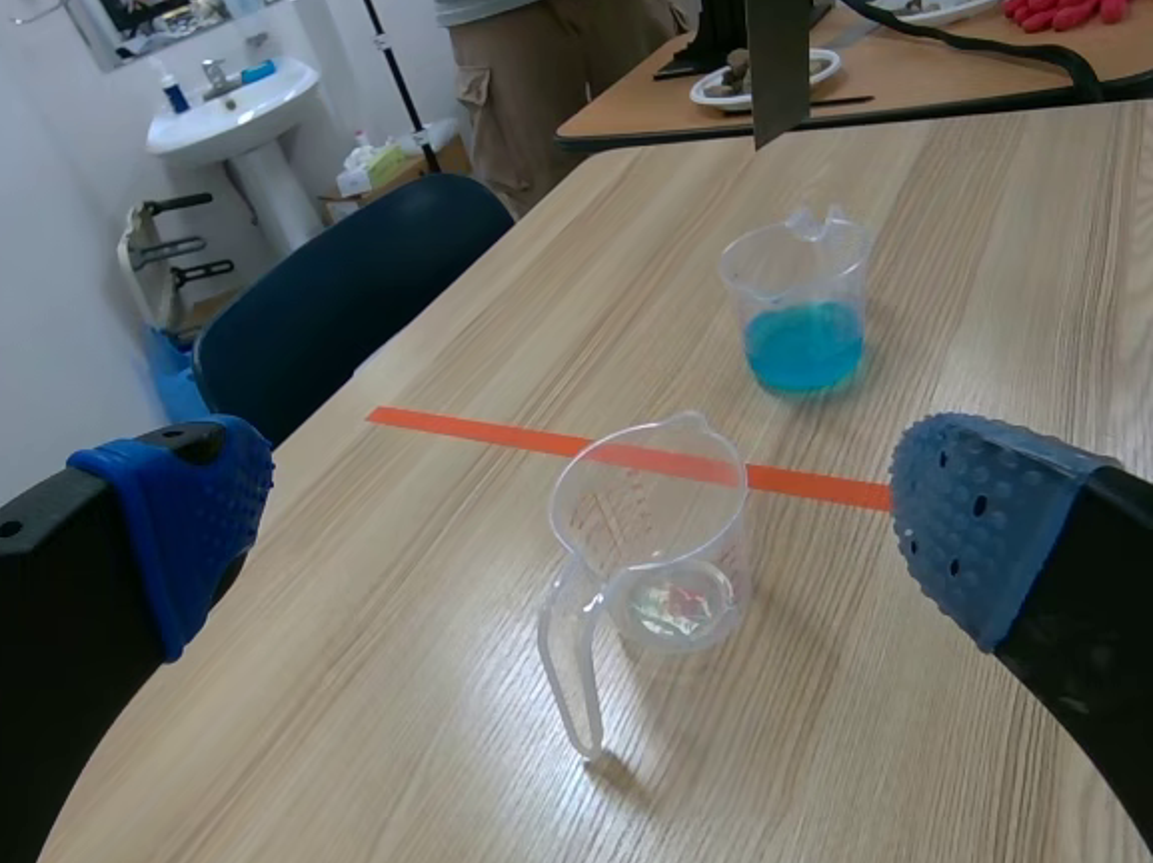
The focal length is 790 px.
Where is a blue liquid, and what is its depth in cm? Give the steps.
Position in the image: (804, 346)
Edges: (746, 354), (861, 341)
Span in pixels = sqrt((861 - 746)^2 + (354 - 341)^2) = 116 px
Actual span ≈ 7.1 cm
Depth = focal length * actual span / span in pixels = 790 * 7.1 / 116 = 48.4 cm
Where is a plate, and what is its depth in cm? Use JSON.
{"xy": [734, 102], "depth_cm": 93.3}
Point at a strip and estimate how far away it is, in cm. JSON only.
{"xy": [814, 486], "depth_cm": 45.1}
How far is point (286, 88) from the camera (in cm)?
232.8
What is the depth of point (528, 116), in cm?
136.5
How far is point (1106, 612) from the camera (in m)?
0.073
